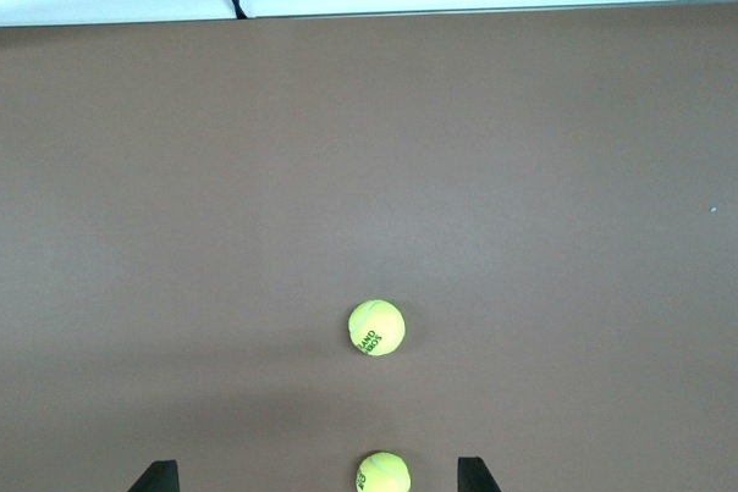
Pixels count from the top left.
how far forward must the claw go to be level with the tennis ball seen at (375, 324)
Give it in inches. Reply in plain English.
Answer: Along the gripper's pointing direction, the tennis ball seen at (375, 324) lies ahead of the fingertips by 15.4 inches.
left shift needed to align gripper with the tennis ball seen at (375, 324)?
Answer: no
